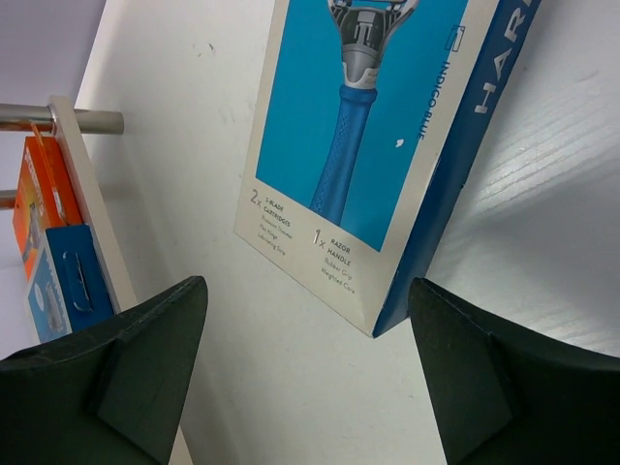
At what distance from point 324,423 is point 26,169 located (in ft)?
1.168

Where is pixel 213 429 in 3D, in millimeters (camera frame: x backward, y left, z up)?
(-363, 90, -190)

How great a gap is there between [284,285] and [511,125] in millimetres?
165

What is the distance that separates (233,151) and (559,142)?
0.203 m

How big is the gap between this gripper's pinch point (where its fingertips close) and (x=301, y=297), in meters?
0.103

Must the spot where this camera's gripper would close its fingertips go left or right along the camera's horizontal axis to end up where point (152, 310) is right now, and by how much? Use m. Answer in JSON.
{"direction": "left", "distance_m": 0.040}

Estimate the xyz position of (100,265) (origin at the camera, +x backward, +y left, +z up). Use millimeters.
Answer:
(-326, 179, -30)

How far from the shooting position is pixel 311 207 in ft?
0.609

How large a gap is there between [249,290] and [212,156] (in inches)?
4.23

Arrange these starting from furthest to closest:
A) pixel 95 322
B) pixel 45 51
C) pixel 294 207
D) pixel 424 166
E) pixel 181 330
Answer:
pixel 45 51, pixel 95 322, pixel 294 207, pixel 424 166, pixel 181 330

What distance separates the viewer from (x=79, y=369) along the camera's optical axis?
6.9 centimetres

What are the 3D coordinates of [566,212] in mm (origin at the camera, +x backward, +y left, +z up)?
(-141, -97, 7)

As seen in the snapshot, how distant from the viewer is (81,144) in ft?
1.164

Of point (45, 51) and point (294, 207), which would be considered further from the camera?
point (45, 51)

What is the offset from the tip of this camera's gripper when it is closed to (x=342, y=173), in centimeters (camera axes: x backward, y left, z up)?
(-2.0, -1.8, 4.4)

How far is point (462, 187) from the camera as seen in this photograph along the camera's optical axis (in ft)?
0.545

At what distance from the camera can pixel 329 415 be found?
0.809 ft

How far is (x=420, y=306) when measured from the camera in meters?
0.131

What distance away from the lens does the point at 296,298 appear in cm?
25.2

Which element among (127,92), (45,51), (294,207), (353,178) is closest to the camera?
(353,178)

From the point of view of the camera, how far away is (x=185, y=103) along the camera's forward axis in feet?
1.032

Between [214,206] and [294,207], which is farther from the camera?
[214,206]

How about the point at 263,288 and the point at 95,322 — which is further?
the point at 95,322

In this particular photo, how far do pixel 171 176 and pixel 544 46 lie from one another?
29.9 centimetres

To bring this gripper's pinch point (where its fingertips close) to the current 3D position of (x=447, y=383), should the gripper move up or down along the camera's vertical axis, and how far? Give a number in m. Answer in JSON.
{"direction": "down", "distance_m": 0.024}

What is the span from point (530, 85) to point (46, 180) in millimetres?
372

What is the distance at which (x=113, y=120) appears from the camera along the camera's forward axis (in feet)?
1.306
